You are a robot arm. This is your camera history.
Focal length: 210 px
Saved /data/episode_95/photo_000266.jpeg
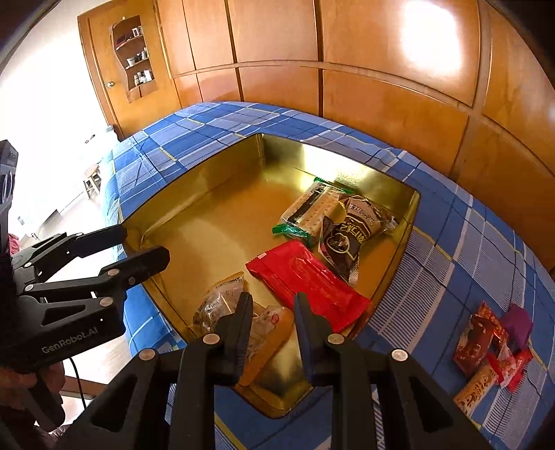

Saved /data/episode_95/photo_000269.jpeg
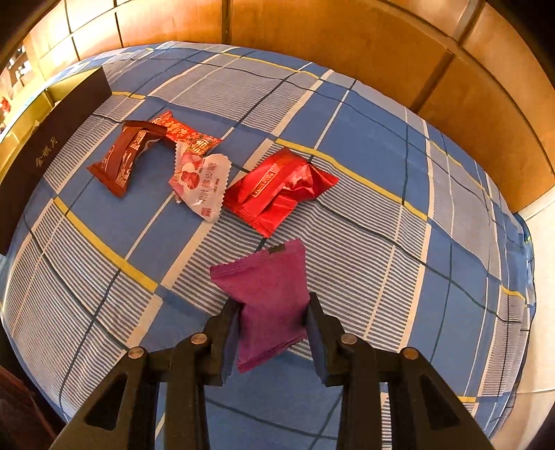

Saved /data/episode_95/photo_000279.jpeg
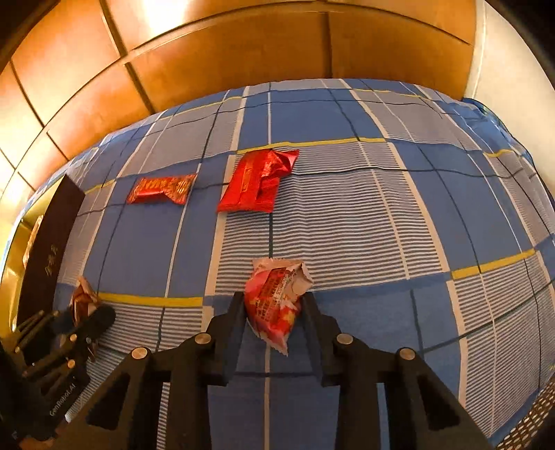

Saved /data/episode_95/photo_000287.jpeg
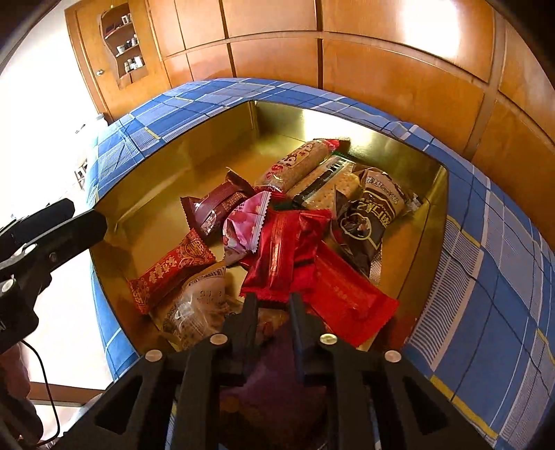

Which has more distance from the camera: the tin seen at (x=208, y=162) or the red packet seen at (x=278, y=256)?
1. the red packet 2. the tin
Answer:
2. the tin
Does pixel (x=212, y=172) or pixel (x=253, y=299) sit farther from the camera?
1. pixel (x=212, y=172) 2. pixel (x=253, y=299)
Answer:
1. pixel (x=212, y=172)
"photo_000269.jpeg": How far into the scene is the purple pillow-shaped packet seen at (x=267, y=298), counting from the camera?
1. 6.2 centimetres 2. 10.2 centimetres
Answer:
2. 10.2 centimetres
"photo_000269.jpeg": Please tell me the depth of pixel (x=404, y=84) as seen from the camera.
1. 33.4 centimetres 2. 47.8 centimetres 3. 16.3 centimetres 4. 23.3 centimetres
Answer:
4. 23.3 centimetres
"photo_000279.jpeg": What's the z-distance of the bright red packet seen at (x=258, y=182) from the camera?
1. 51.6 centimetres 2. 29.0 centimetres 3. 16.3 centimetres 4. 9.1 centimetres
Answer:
3. 16.3 centimetres
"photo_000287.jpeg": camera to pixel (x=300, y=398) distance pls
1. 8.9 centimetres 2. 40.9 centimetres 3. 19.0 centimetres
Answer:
1. 8.9 centimetres
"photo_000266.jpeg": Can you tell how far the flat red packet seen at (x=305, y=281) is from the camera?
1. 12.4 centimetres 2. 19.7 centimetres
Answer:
2. 19.7 centimetres
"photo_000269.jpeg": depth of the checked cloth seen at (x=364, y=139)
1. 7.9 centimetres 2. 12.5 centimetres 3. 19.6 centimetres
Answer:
3. 19.6 centimetres
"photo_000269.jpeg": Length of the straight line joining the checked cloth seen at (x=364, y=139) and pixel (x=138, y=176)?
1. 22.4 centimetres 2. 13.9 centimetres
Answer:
1. 22.4 centimetres
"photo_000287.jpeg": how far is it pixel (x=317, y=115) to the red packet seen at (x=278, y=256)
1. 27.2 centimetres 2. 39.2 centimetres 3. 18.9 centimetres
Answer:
3. 18.9 centimetres
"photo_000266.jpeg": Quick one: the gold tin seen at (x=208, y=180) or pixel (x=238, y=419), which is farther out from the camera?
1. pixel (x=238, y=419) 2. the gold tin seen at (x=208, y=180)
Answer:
2. the gold tin seen at (x=208, y=180)
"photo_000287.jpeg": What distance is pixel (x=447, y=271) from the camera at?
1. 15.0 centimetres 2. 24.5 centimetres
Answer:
1. 15.0 centimetres
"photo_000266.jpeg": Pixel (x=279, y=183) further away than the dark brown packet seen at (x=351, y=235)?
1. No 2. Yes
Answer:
2. Yes
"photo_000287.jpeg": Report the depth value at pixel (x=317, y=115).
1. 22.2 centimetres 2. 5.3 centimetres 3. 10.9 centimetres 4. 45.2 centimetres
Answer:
1. 22.2 centimetres
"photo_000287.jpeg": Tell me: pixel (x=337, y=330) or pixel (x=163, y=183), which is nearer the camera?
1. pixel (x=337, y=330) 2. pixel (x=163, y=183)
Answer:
1. pixel (x=337, y=330)
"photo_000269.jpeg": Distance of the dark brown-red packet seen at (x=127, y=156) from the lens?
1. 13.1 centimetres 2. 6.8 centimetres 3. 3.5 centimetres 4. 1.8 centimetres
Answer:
1. 13.1 centimetres
